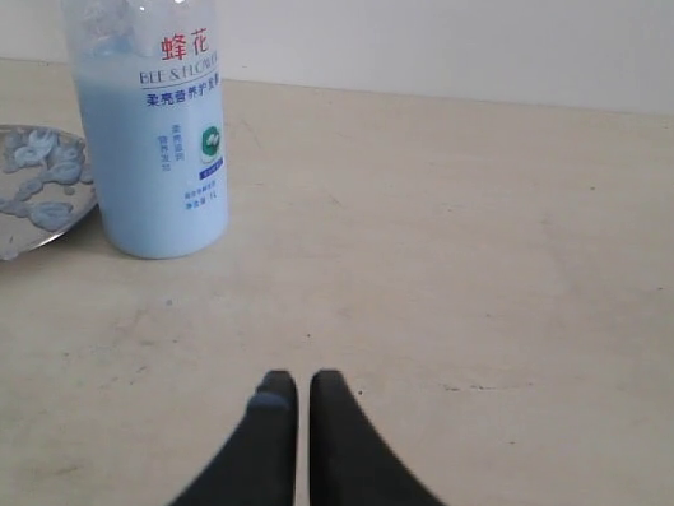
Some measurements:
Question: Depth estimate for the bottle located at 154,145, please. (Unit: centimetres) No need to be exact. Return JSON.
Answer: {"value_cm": 37}

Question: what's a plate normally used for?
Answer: Holding or serving food

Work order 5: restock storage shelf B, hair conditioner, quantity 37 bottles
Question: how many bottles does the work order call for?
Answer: The work order calls for 37 bottles.

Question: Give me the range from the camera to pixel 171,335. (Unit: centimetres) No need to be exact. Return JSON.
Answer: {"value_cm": 36}

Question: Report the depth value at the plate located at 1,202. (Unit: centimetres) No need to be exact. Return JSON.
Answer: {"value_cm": 46}

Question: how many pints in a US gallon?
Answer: 8 pints

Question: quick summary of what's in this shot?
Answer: A bottle of pale blue liquid stands on a light tabletop beside a metallic plate holding blue-grey paste, with dark gripper fingers in the foreground.

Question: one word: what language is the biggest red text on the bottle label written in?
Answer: Chinese

